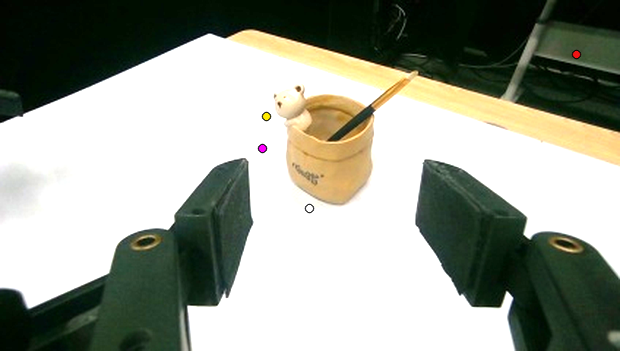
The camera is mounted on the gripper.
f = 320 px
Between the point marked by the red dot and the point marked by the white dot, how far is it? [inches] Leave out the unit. 62.8
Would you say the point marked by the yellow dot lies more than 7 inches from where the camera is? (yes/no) Yes.
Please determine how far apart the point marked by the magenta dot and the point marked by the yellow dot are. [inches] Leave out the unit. 2.6
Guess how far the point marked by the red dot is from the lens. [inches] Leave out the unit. 51.8
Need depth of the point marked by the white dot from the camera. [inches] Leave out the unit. 12.1
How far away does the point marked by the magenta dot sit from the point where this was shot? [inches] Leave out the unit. 14.9
